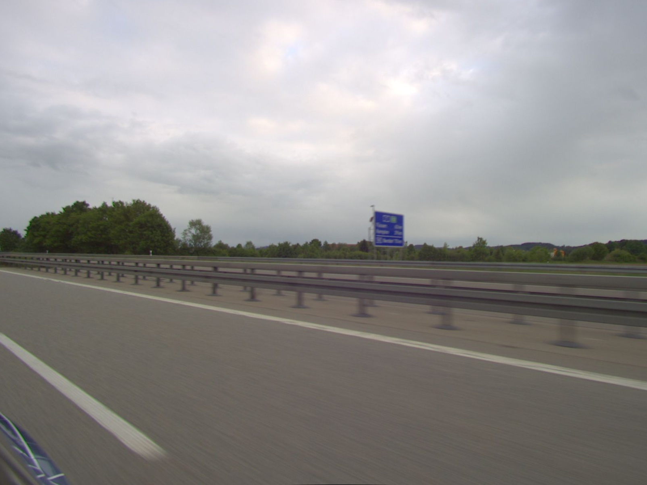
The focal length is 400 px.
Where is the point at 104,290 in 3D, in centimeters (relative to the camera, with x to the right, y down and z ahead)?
(-797, 170, 1518)

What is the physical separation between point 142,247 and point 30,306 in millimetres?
55933

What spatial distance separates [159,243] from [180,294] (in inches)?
2159

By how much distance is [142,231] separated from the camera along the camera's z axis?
63.7m

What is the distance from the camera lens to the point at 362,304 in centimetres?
1215

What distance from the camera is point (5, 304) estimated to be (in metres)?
11.7

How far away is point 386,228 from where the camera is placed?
97.4 feet

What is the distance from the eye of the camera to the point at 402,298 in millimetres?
7561

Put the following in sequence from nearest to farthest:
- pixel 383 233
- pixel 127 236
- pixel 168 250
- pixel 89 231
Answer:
pixel 383 233, pixel 168 250, pixel 127 236, pixel 89 231

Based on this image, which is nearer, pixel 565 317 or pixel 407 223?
pixel 565 317

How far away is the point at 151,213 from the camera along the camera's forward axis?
64.3m

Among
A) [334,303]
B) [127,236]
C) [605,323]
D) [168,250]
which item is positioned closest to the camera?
[605,323]

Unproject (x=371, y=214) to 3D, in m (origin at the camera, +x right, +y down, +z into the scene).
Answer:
(3.54, -2.01, 29.34)

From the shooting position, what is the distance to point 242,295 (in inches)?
561

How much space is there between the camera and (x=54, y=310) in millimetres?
10421

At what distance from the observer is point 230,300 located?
12105 mm

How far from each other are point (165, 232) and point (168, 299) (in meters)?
56.6

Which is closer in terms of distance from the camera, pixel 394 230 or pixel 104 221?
pixel 394 230

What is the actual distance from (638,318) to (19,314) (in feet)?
39.9

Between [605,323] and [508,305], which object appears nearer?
[605,323]

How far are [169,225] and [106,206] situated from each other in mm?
20761

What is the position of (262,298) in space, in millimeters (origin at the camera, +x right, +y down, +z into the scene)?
(-1969, 1768, 13249)

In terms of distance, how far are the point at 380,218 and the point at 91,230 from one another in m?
66.3
